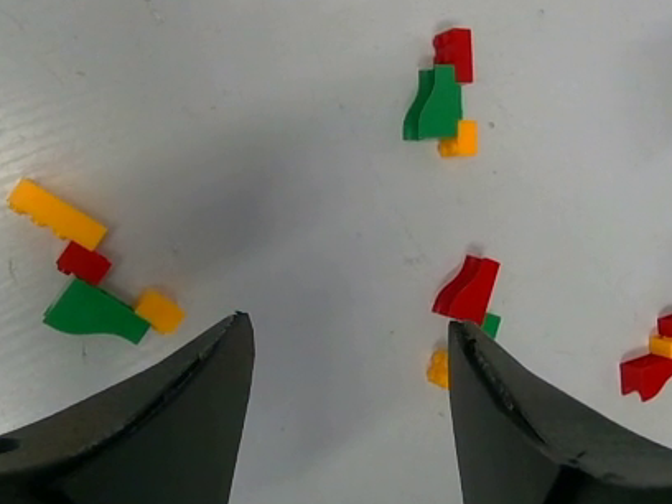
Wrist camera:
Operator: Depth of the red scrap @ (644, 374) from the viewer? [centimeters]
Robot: Approximately 35.5 centimeters.
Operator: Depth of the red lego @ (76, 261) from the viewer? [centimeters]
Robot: Approximately 22.5 centimeters.
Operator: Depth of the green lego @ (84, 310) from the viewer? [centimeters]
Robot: Approximately 22.7 centimeters.
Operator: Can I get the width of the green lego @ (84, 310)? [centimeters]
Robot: About 1.5 centimeters.
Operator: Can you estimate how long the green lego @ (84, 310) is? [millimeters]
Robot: About 31 millimeters, I think.
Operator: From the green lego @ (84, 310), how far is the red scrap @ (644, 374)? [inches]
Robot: Approximately 11.3 inches.
